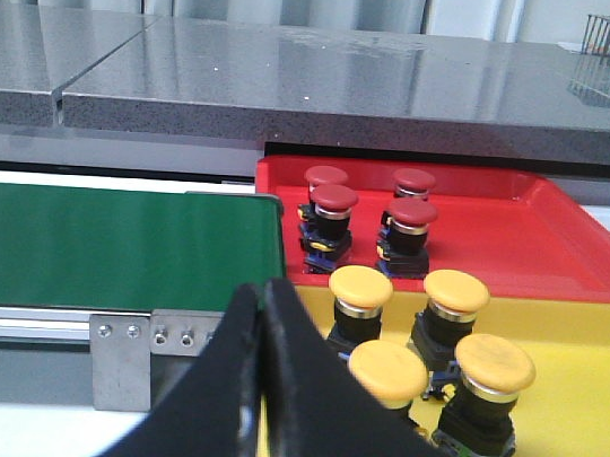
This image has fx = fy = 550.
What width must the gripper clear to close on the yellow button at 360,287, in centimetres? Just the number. 4
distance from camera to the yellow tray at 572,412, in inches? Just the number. 14
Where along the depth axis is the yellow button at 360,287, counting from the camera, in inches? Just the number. 13
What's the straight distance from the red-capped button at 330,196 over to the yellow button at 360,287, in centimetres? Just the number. 12
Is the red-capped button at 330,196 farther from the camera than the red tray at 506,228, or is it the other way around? red tray
